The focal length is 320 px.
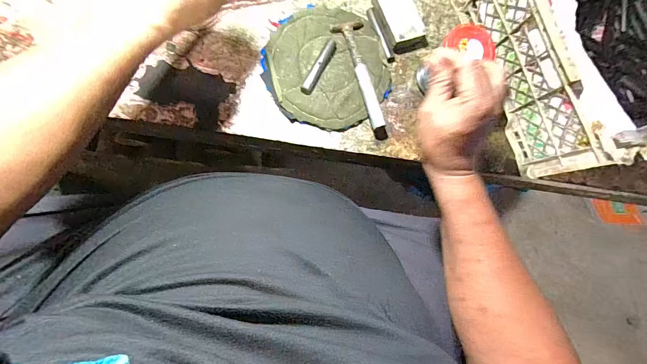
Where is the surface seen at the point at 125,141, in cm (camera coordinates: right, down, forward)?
(-50.7, -10.4, 82.9)

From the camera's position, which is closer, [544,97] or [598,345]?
[544,97]

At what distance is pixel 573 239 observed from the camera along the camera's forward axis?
1083mm

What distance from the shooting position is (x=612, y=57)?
0.520 metres

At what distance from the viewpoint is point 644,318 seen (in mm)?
1078

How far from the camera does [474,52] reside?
0.394 m

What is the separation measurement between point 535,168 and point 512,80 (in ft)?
0.425

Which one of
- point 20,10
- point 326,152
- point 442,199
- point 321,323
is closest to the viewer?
point 321,323

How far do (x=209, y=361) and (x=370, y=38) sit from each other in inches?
17.23

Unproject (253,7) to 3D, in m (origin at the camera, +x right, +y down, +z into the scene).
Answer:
(-0.099, -0.246, 0.458)

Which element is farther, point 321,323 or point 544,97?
point 544,97

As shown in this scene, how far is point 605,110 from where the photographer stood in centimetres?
36.7

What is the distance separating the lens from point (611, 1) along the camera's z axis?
53.1 cm

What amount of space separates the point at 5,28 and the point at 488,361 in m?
0.666

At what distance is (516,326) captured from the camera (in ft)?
1.014

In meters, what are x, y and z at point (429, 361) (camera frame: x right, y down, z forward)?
(0.077, 0.131, 0.236)

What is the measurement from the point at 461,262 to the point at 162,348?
284mm

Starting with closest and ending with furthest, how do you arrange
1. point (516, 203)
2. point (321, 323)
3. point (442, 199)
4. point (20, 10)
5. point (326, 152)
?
1. point (321, 323)
2. point (442, 199)
3. point (20, 10)
4. point (326, 152)
5. point (516, 203)

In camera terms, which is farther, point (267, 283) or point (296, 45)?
point (296, 45)

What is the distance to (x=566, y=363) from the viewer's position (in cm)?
29.4

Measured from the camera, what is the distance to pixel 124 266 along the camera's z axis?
0.834ft

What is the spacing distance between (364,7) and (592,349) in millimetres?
1332

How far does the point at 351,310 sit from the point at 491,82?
0.860 ft
